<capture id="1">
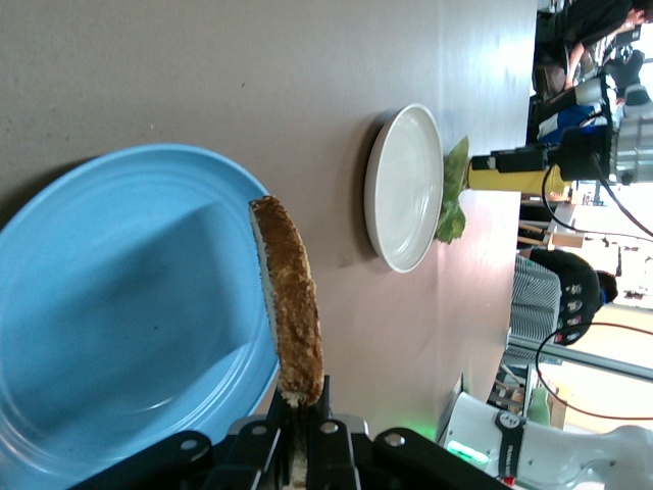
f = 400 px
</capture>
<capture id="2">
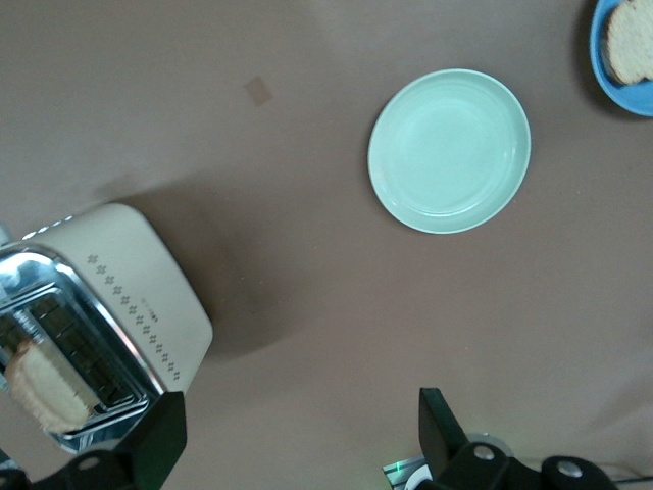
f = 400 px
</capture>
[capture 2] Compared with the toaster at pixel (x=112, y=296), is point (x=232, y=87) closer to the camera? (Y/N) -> N
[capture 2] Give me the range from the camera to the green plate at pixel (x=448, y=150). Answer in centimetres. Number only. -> 49.9
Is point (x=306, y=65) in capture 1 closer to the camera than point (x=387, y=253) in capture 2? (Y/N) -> Y
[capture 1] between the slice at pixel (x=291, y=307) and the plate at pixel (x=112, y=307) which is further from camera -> plate
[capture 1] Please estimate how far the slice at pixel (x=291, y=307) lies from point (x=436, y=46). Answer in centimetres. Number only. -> 54.7
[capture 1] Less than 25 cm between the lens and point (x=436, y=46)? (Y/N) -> N
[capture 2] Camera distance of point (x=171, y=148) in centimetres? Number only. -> 50.6
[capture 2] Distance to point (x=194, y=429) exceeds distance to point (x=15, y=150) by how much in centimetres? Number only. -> 16.1
